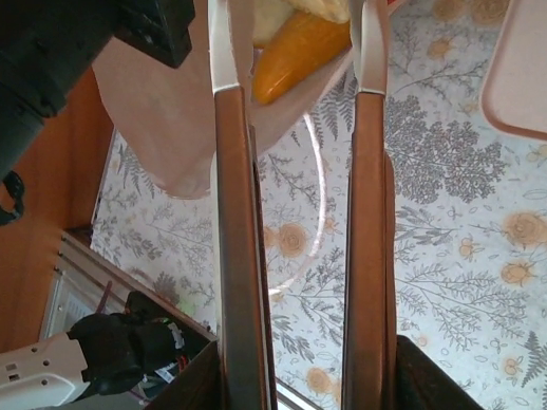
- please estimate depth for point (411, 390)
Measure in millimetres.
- approx. 69 millimetres
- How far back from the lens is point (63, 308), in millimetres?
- approx. 748 millimetres
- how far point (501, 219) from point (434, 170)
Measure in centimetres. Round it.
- approx. 7 centimetres
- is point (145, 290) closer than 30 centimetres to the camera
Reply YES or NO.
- NO
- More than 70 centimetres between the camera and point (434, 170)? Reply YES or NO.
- NO
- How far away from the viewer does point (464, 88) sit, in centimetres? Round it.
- approx. 37 centimetres
